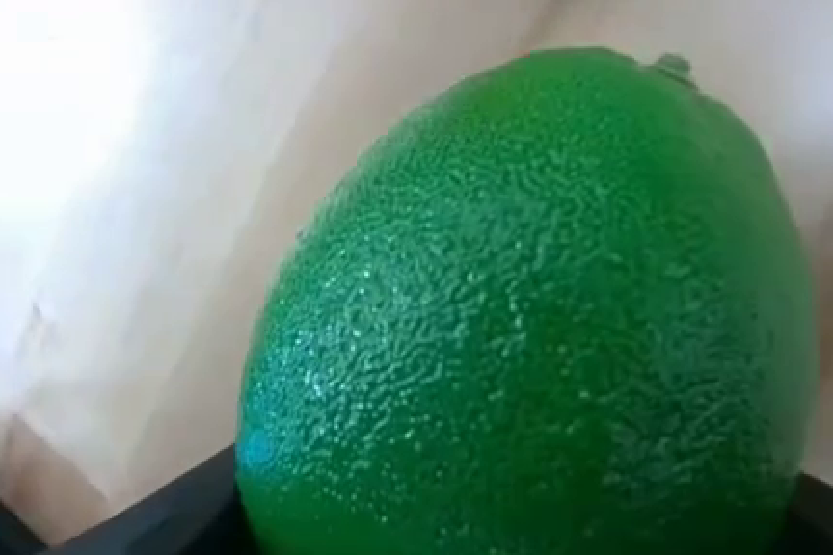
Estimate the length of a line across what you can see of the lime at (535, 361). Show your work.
Actual size ≈ 6.4 cm
Opposite edges: (247, 361), (814, 361)
Size in pixels = 814 - 247 = 567 px
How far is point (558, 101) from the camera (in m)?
0.064
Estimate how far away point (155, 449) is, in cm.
20.7
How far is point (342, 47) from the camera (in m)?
0.156
